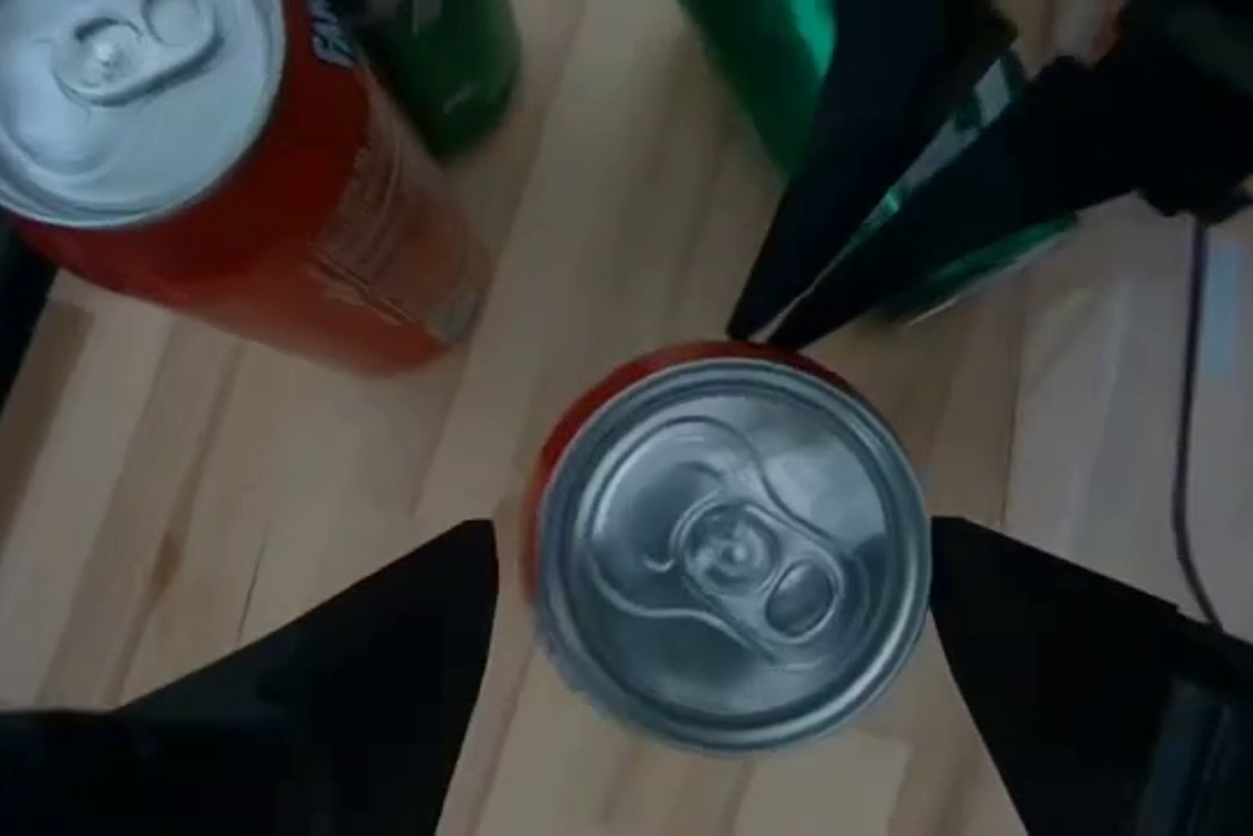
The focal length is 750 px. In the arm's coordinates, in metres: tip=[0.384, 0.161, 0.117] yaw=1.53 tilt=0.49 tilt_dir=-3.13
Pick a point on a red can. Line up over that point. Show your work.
Red can: at (177, 128)
Going straight down, the gripper lands at: (703, 556)
Error right in the image ≈ -0.075 m
Error up in the image ≈ 0.060 m
Image right, in the arm's axes = (cos(yaw), sin(yaw)) = (cos(1.53), sin(1.53)) = (0.041, 0.999)
Image up, in the arm's axes = (-sin(yaw), cos(yaw)) = (-0.999, 0.041)
Move = error right · image right + error up · image up = -0.075 · (0.041, 0.999) + 0.060 · (-0.999, 0.041) = (-0.063, -0.072) m
Goal = tip + move = (0.384, 0.161) + (-0.063, -0.072) = (0.321, 0.089) m
Distance to move = √((-0.063)² + (-0.072)²) = 0.096 m
Lined up before moving (within 0.02 m)? 0.096 ≥ 0.02, so no
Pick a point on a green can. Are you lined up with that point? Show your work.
Green can: at (439, 45)
Going straight down, the gripper lands at: (703, 556)
Error right in the image ≈ -0.058 m
Error up in the image ≈ 0.120 m
Image right, in the arm's axes = (cos(yaw), sin(yaw)) = (cos(1.53), sin(1.53)) = (0.041, 0.999)
Image up, in the arm's axes = (-sin(yaw), cos(yaw)) = (-0.999, 0.041)
Move = error right · image right + error up · image up = -0.058 · (0.041, 0.999) + 0.120 · (-0.999, 0.041) = (-0.122, -0.053) m
Goal = tip + move = (0.384, 0.161) + (-0.122, -0.053) = (0.262, 0.108) m
Distance to move = √((-0.122)² + (-0.053)²) = 0.133 m
Lined up (within 0.02 m)? 0.133 ≥ 0.02, so no
